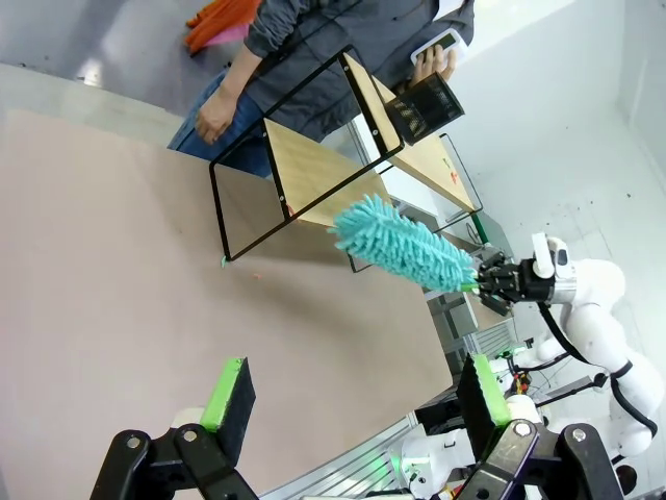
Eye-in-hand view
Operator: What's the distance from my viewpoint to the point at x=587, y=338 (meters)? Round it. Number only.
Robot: 0.60
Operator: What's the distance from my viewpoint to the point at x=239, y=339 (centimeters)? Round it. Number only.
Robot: 59
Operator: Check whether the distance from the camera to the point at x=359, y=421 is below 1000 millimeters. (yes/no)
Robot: yes
